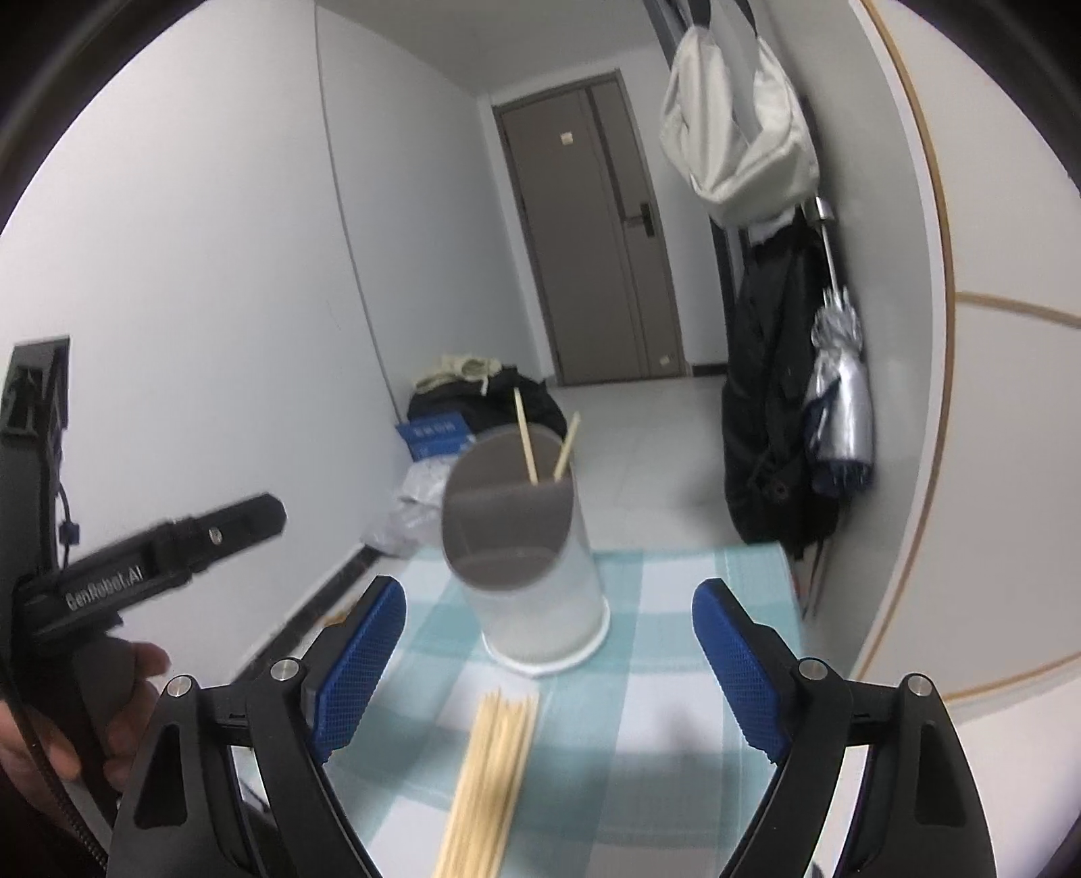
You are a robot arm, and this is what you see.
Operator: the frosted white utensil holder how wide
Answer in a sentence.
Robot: It measures about 10.3 centimeters.
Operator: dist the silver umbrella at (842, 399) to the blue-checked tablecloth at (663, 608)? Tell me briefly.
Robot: 28.4 centimeters or so.
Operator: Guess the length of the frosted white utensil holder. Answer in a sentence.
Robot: I'd guess 20.5 centimeters.
